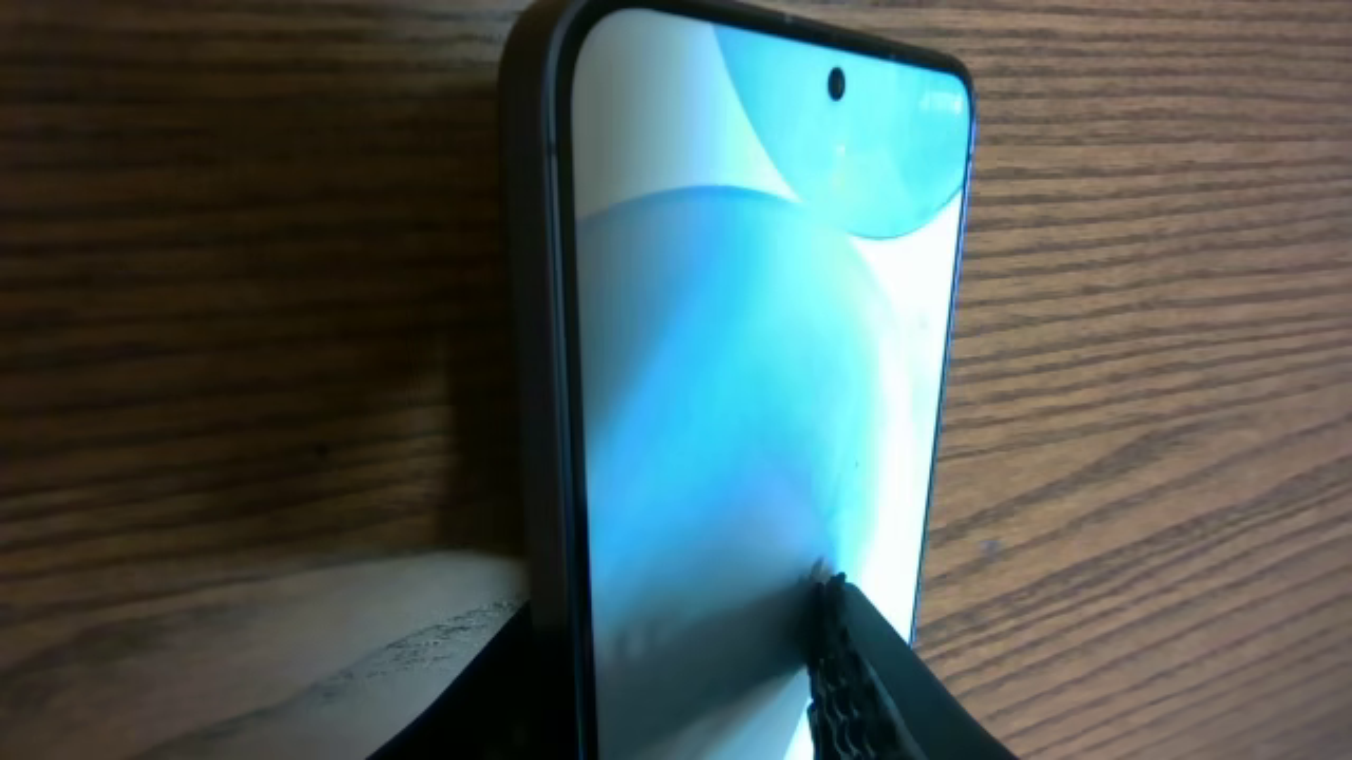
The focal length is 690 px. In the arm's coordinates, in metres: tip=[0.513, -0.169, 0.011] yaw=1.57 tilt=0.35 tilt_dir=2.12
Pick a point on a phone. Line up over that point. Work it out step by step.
Phone: at (740, 138)
Spot straight below the gripper: (671, 624)
Error right in the picture ≈ 0.003 m
Error up in the picture ≈ 0.063 m
Picture right, in the arm's axes = (cos(yaw), sin(yaw)) = (cos(1.57), sin(1.57)) = (0.001, 1.000)
Picture up, in the arm's axes = (-sin(yaw), cos(yaw)) = (-1.000, 0.001)
Move = error right × picture right + error up × picture up = 0.003 × (0.001, 1.000) + 0.063 × (-1.000, 0.001) = (-0.063, 0.003) m
Target = tip + move = (0.513, -0.169) + (-0.063, 0.003) = (0.450, -0.166) m
Distance to move = √((-0.063)² + 0.003²) = 0.063 m
Lined up before moving (within 0.02 m)? 0.063 ≥ 0.02, so no
